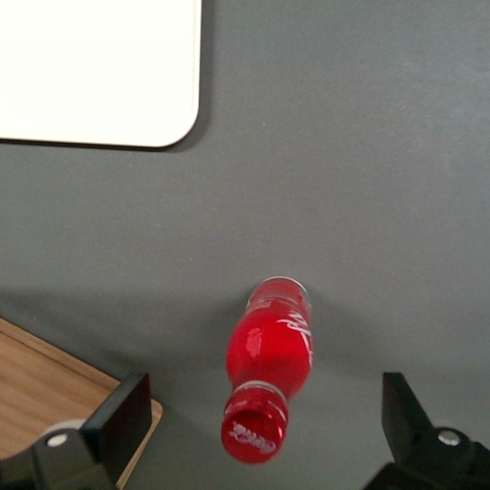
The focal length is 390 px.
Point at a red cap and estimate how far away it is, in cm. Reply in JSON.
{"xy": [255, 419], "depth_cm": 16.4}
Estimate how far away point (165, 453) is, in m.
0.359
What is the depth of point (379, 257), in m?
0.333
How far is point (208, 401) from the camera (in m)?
0.351
